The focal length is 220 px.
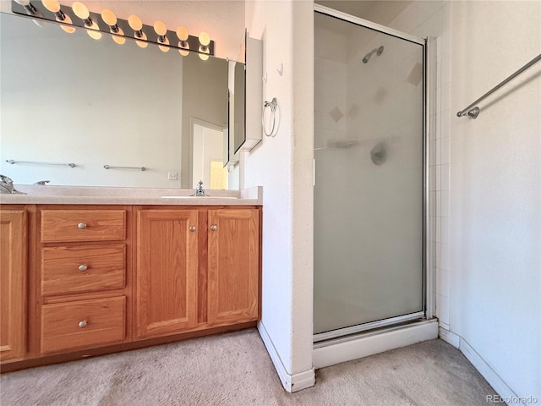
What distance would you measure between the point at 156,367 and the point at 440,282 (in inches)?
64.5

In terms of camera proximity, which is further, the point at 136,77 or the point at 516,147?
the point at 136,77

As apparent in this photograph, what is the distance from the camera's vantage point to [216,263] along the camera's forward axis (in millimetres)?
1293

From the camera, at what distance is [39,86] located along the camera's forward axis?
1430mm

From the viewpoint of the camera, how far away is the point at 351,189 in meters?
1.25

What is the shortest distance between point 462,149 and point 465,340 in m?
1.03

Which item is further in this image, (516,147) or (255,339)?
(255,339)

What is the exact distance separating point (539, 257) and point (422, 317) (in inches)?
28.6

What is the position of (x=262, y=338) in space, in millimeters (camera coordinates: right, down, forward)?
(-48, 811, 1301)

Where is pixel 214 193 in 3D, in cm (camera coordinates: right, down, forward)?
(-45, -8, 174)

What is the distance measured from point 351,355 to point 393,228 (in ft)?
2.47

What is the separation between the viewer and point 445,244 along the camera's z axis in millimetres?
1294

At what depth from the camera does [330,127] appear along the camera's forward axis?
1.21m

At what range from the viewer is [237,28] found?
1.84 meters

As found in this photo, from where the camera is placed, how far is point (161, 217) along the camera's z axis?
3.93ft

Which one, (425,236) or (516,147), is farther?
(425,236)

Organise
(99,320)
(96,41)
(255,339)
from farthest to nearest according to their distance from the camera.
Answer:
(96,41), (255,339), (99,320)

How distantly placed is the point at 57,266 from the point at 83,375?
525 mm

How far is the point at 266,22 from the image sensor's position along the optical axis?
1.27 metres

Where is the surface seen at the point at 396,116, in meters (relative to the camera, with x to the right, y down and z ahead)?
(0.78, -0.53, 1.34)

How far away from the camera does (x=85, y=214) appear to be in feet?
3.58

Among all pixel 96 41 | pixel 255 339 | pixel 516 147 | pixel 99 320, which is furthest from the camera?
pixel 96 41

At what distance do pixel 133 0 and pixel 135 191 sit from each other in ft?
4.67
